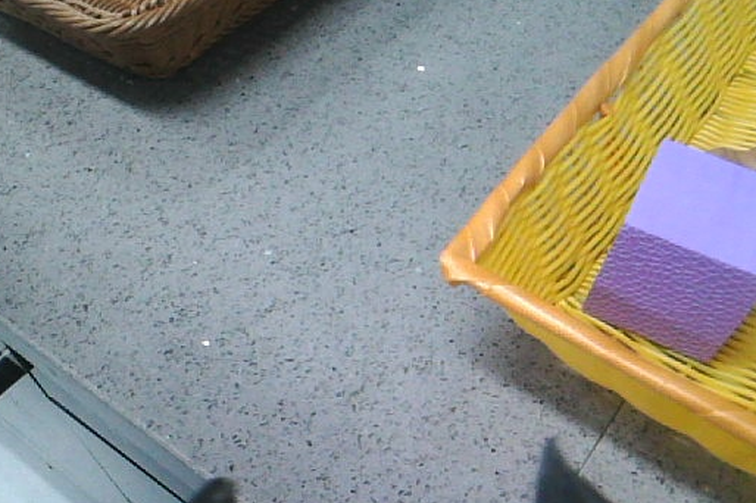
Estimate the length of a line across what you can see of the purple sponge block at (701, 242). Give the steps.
Actual span: about 8.1 cm
Endpoints: (655, 340), (738, 166)
Span in pixels = sqrt((738 - 655)^2 + (340 - 166)^2) = 193 px
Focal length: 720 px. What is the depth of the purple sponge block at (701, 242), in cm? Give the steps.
Depth = focal length * actual span / span in pixels = 720 * 8.1 / 193 = 30.2 cm
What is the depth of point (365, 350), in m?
0.348
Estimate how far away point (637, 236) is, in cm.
29.2
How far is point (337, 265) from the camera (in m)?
0.379
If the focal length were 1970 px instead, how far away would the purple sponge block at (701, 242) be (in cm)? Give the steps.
Depth = focal length * actual span / span in pixels = 1970 * 8.1 / 193 = 82.7 cm
